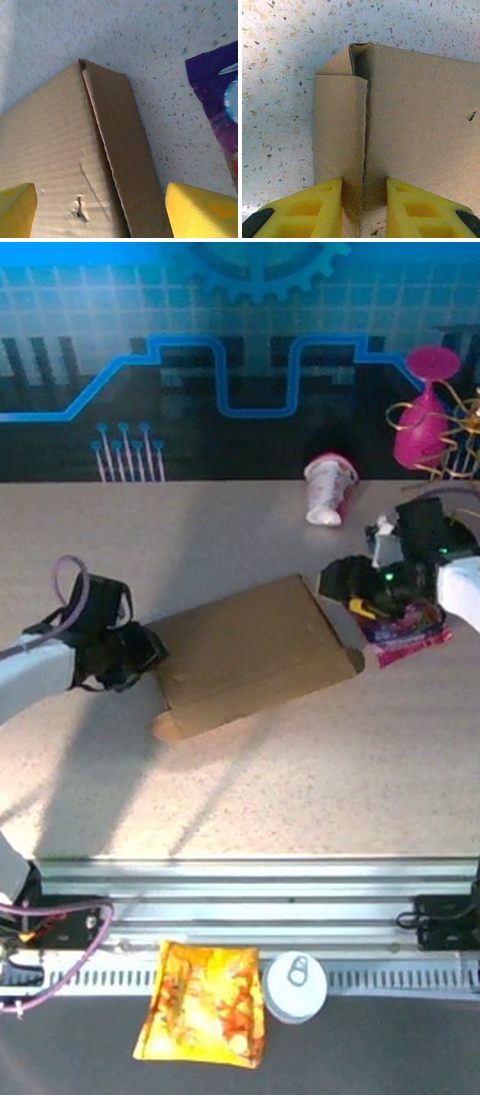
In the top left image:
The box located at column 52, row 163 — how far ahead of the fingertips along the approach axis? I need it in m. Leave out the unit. 0.064
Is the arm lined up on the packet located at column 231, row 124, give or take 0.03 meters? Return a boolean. False
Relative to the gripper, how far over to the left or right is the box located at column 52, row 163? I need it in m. left: 0.040
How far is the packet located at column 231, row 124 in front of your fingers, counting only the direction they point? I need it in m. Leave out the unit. 0.032
